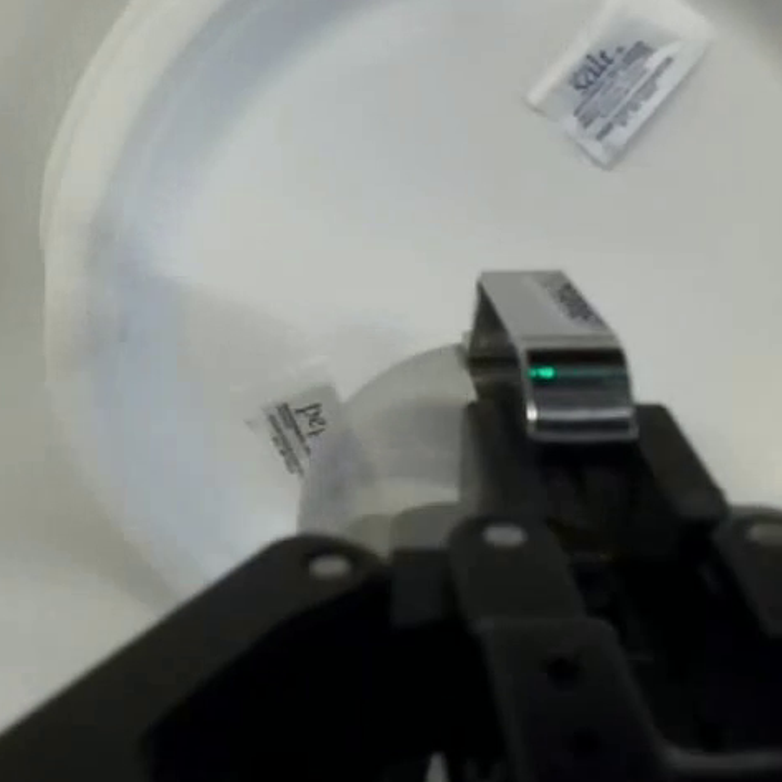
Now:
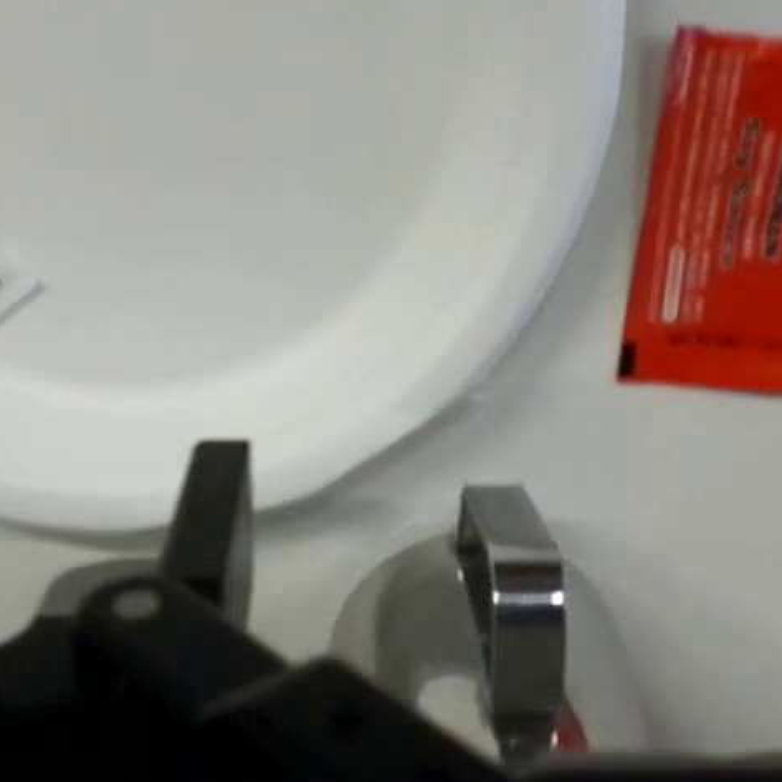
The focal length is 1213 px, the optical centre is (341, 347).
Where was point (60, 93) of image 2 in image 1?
[457, 332]
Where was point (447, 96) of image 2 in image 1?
out of view
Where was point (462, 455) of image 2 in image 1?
hidden
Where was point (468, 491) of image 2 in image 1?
hidden
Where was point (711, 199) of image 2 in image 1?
out of view
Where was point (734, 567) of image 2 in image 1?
out of view
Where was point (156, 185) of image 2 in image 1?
hidden
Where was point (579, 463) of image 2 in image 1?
hidden
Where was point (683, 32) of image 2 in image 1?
out of view
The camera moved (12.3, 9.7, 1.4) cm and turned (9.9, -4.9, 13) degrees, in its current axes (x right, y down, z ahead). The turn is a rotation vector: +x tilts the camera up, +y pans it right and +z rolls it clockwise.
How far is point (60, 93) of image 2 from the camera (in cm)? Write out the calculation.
In image 1: (457, 332)
Lens distortion: small
Corrected for the turn = (457, 332) rotated by (-9.9, 4.9, -13) degrees = (582, 504)
Parallax in x = 582 - 60 = 522 px
Pixels from centre = 582 - 341 = 241 px
Depth = (focal length * move right - pixels from centre * move ahead) / parallax = (1213 * 12.3 - 241 * 1.4) / 522 = (14919.9 - 337.4) / 522 = 14582.5 / 522 = 27.9 cm
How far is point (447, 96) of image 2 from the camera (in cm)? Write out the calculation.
In image 1: out of view, so can't triangulate
Depth by eye ~ 27.9 cm
